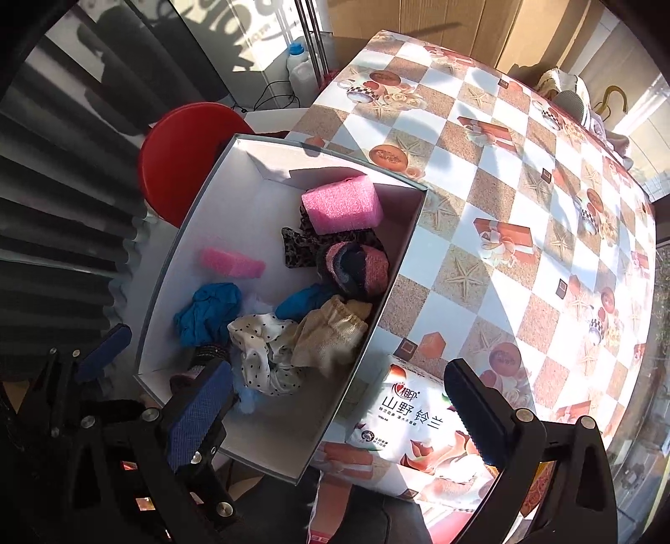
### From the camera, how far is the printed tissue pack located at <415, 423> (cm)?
20.6 centimeters

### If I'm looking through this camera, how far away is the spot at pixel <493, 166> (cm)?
28.9 centimeters

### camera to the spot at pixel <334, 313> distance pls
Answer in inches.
8.1 inches

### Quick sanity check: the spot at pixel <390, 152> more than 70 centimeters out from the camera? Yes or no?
no

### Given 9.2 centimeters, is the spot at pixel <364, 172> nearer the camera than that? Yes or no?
no

